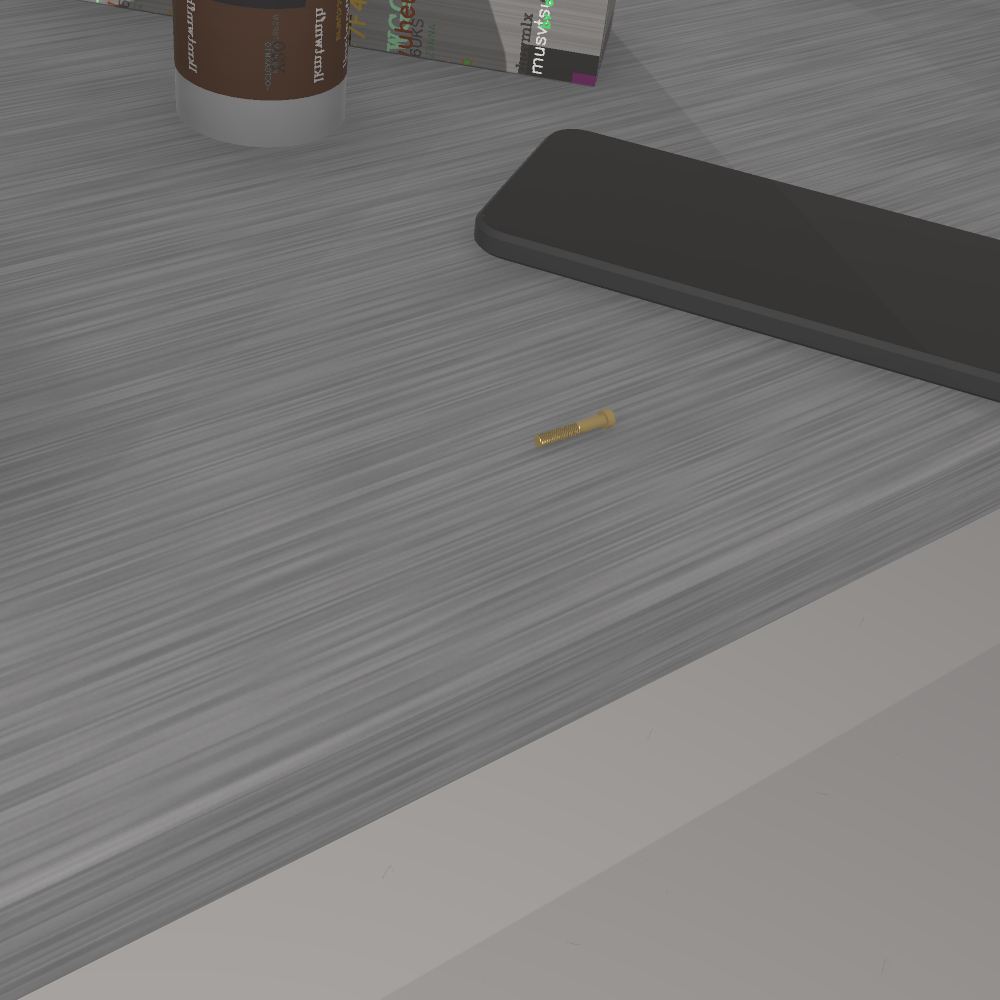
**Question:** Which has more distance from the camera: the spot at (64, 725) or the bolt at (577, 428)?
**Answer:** The bolt at (577, 428)

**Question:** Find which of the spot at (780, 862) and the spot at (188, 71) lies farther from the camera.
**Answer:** The spot at (780, 862)

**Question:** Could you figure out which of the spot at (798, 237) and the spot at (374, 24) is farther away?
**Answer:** The spot at (374, 24)

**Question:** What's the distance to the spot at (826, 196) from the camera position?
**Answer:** About 0.442 metres

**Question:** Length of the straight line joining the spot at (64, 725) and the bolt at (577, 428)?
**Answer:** About 0.138 metres

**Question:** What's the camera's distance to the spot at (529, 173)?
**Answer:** About 0.433 metres

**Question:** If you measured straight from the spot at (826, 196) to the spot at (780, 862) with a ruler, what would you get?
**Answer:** About 1.049 metres

